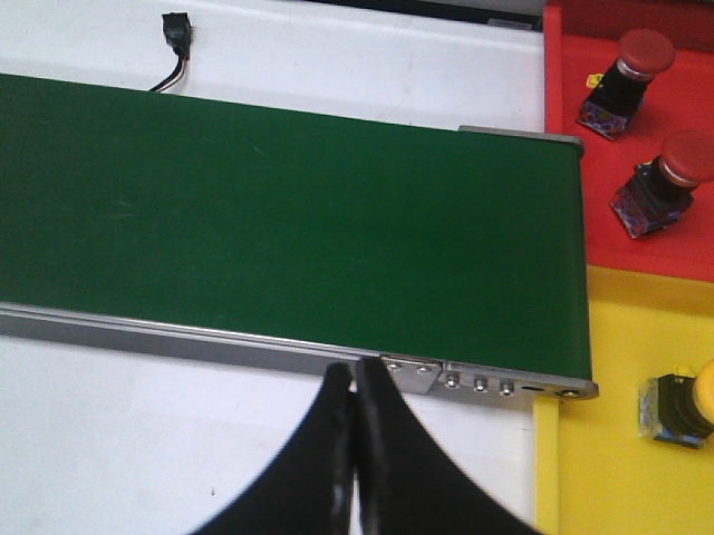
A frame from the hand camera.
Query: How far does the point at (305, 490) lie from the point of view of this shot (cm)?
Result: Around 6.9 cm
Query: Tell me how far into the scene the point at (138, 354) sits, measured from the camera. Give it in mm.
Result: Around 350 mm
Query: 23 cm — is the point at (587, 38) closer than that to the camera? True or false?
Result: False
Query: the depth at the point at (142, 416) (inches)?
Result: Around 13.1 in
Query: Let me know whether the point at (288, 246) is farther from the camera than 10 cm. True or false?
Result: True
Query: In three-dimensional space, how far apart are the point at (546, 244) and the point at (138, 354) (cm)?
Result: Around 25.7 cm
